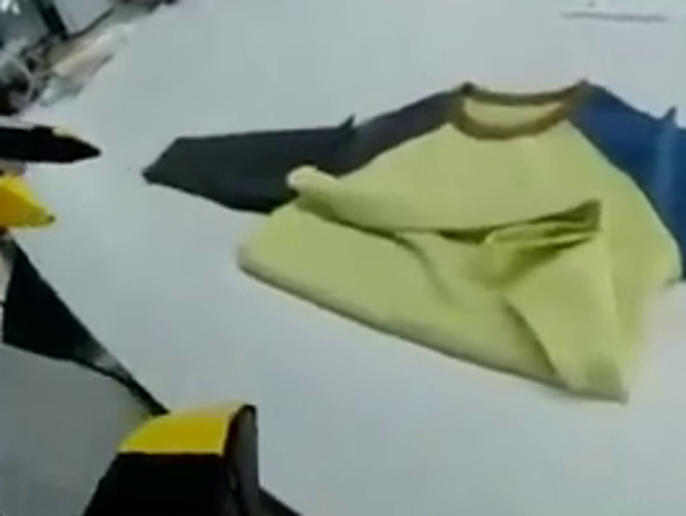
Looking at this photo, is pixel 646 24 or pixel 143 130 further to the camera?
pixel 143 130

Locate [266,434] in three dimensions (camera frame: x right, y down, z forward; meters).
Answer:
(-0.057, 0.119, 0.360)

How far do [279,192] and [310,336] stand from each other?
0.184 m

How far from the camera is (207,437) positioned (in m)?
0.113

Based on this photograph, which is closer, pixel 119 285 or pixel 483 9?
pixel 119 285

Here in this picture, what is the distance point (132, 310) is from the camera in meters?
0.524

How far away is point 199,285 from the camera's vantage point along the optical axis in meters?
0.499

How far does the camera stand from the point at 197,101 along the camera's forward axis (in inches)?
32.36

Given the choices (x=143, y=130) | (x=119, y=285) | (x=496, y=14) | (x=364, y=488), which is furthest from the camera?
(x=143, y=130)

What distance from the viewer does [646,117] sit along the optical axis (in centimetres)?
38.1

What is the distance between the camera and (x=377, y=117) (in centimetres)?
54.9

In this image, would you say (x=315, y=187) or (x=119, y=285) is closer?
(x=315, y=187)

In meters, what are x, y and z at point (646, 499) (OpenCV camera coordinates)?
(0.137, 0.126, 0.222)

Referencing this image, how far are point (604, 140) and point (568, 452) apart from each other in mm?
253

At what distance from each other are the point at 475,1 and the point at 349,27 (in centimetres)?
20.1

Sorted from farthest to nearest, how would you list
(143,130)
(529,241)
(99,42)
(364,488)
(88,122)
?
(99,42)
(88,122)
(143,130)
(529,241)
(364,488)

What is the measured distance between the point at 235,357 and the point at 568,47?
441 mm

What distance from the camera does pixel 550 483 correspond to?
0.254m

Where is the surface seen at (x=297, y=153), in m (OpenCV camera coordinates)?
(-0.050, -0.108, 0.573)

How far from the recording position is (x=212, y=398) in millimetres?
403

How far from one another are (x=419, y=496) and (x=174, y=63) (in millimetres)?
992

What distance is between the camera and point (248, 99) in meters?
0.734

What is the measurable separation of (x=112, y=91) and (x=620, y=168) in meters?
1.110
